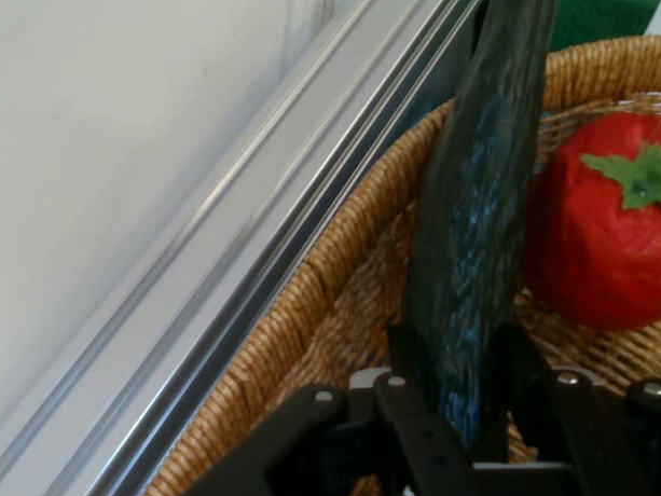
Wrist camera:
Next: the spot at pixel (4,178) or the red tomato-like toy at (611,238), which is closer to the camera?
red tomato-like toy at (611,238)
Could you tell me how far apart the spot at pixel (562,250) and the red tomato-like toy at (611,238) really are? In centimeters, please. Just the number.
1.6
Could you estimate how far the spot at pixel (27,240) is from the camera? In centimeters, please. Just the number.
32.2
The spot at pixel (597,342) — depth? In centimeters, please. Just the number.
25.6
